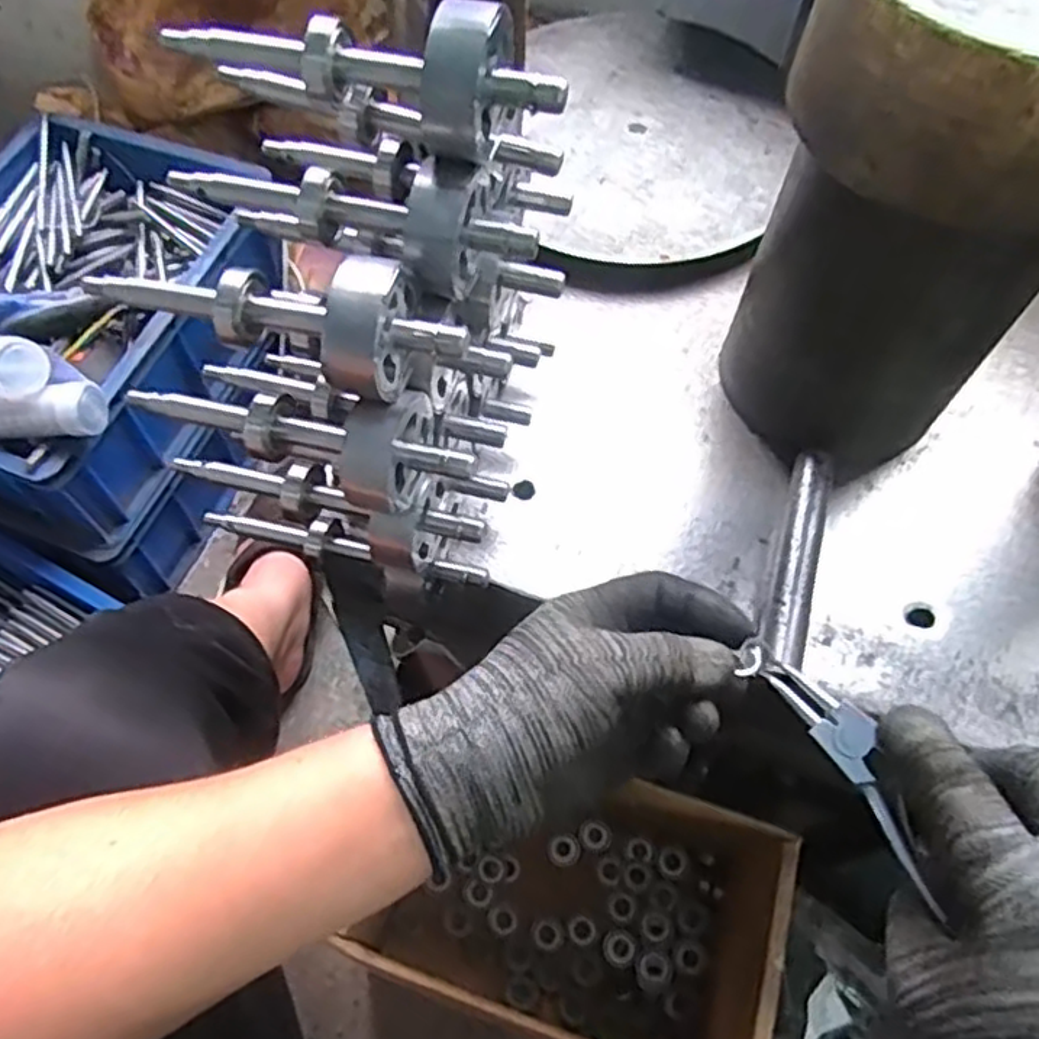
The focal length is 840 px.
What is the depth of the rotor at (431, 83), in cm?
31.5
